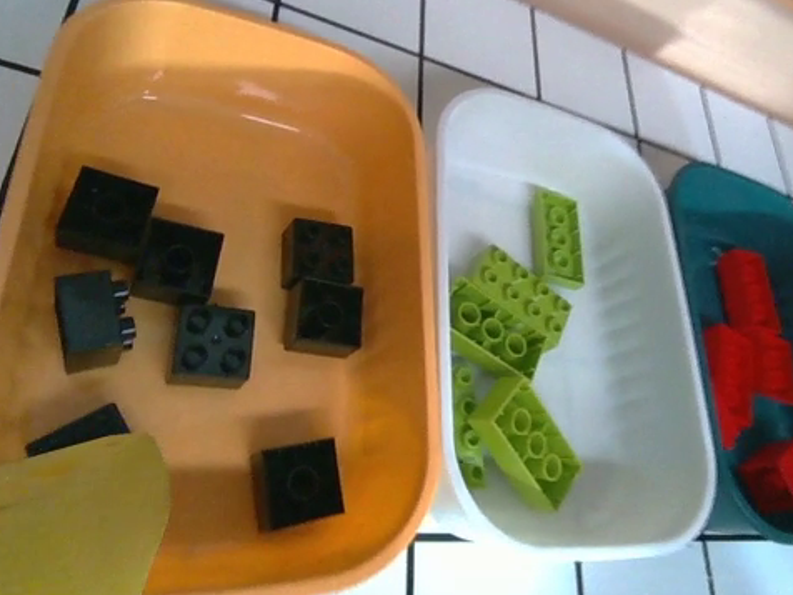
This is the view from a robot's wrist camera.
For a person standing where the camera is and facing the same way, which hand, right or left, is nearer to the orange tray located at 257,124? left
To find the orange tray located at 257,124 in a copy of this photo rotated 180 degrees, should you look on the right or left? right
